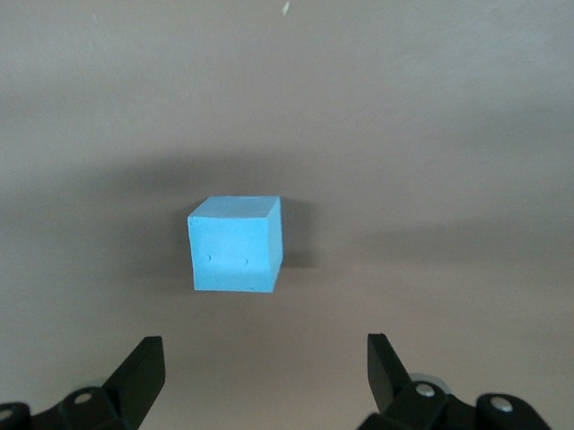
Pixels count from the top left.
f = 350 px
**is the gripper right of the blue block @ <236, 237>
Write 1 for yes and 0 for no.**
1

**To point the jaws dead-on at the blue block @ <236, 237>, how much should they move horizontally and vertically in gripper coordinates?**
Move the gripper 2.2 centimeters to the left and 3.9 centimeters up.

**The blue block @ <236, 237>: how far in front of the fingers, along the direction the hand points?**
Looks like 6.4 centimeters.

